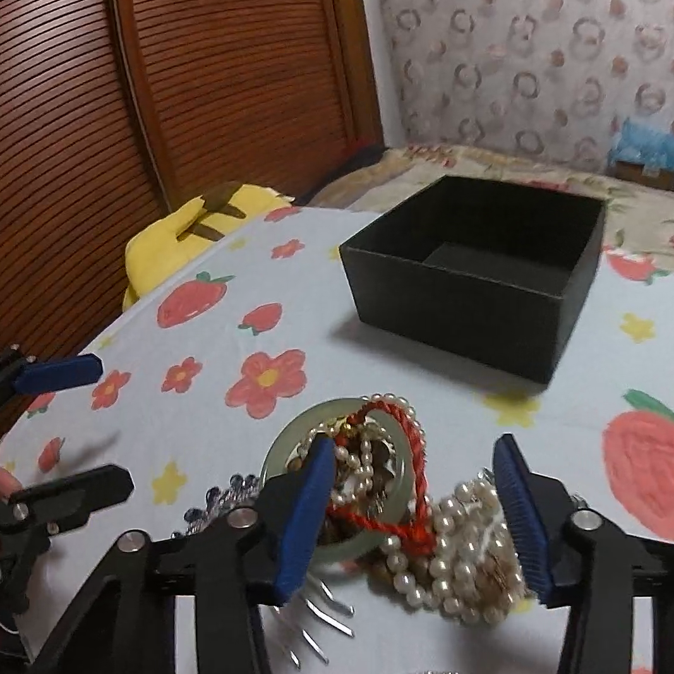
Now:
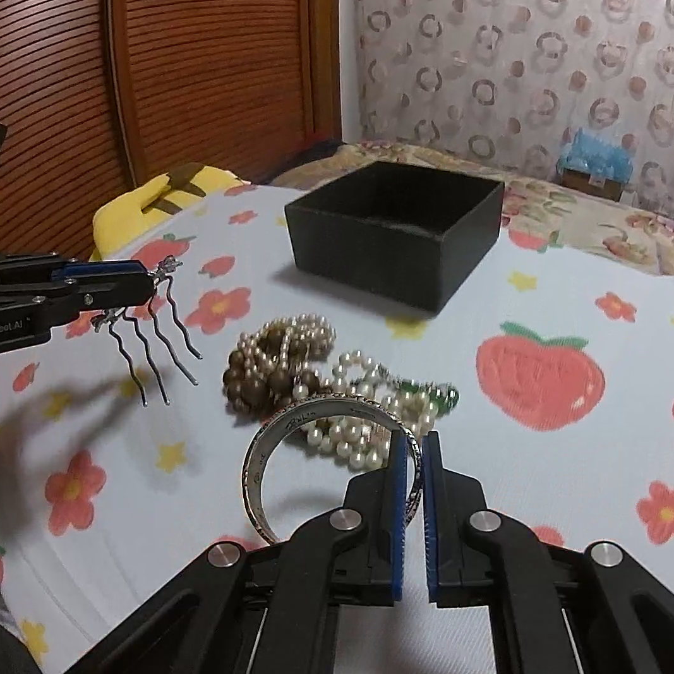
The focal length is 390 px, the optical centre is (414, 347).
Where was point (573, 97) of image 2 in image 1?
[617, 84]
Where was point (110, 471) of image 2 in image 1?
hidden
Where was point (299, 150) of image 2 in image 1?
[342, 159]
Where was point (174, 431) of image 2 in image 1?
hidden
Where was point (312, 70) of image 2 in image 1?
[346, 75]
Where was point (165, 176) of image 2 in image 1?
[200, 199]
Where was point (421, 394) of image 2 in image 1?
hidden
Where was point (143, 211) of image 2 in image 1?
[179, 238]
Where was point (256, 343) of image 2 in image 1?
hidden
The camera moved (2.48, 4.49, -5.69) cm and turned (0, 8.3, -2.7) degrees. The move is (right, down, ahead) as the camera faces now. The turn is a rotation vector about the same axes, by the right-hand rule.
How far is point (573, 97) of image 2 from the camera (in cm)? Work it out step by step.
Match in image 1: (617, 84)
Lens distortion: too large to triangulate
Depth by eye ≈ 156.6 cm
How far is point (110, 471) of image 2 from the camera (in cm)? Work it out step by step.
Match in image 1: hidden, so can't triangulate
Depth by eye ≈ 16.3 cm
